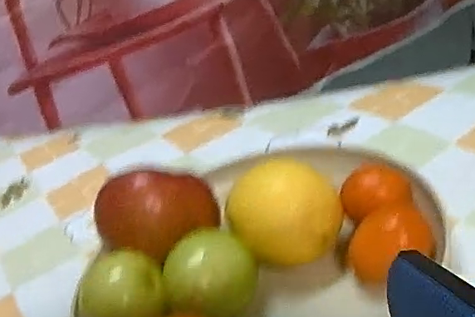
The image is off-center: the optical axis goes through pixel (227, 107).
Determine the vector, in cm, from the camera's origin to the lemon, with components along x right, y down, z forward.
(4.8, 4.8, 29.6)
